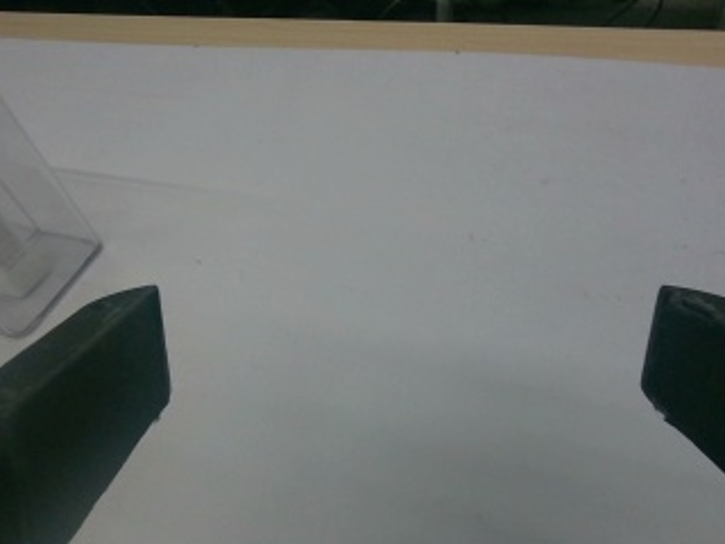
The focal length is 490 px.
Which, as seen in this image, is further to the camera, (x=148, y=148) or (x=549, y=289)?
(x=148, y=148)

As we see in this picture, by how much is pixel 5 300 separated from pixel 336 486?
15.1cm

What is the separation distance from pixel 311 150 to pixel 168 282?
107 mm

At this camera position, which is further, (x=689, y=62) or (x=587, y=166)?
(x=689, y=62)

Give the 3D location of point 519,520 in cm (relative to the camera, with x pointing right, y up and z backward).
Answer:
(4.7, -7.3, -14.5)

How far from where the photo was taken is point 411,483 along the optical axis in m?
0.154

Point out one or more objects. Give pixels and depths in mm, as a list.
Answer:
- box (1,273): 189 mm

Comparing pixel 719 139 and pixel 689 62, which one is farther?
pixel 689 62

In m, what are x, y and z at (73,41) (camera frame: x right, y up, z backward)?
(-0.246, 0.196, -0.412)

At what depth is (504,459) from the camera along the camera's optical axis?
15.7 centimetres

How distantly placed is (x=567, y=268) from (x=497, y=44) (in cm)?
22.4

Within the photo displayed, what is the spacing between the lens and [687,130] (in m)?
0.252

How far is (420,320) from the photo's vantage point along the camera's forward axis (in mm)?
194

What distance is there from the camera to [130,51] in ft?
1.274

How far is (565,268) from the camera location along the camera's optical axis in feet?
0.668

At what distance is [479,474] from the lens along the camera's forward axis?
0.154 meters

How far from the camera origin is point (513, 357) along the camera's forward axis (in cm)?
18.0

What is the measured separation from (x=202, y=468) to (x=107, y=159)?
20.6 centimetres
